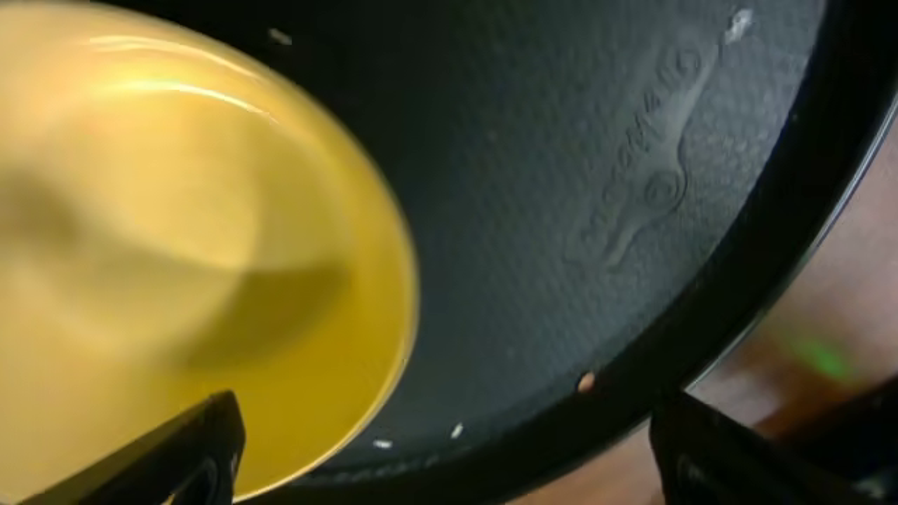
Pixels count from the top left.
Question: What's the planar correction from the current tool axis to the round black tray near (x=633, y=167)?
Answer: right: 0.065 meters and up: 0.029 meters

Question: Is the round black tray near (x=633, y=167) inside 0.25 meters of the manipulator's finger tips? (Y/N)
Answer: Y

